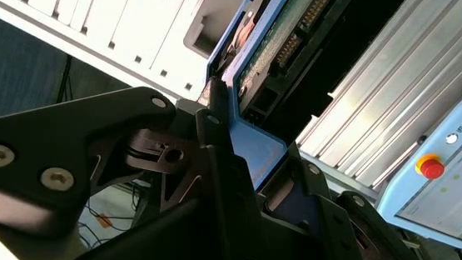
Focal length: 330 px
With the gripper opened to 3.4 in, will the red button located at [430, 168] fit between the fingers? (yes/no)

Yes.

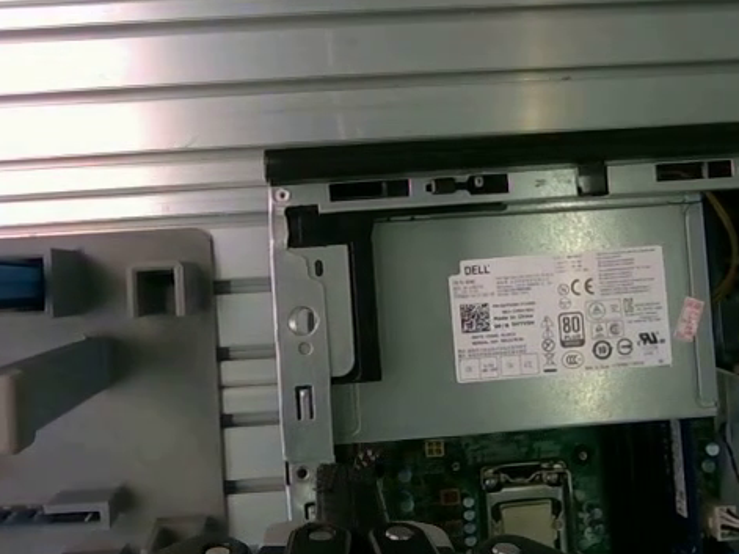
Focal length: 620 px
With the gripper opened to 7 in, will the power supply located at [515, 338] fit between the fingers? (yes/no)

Yes.

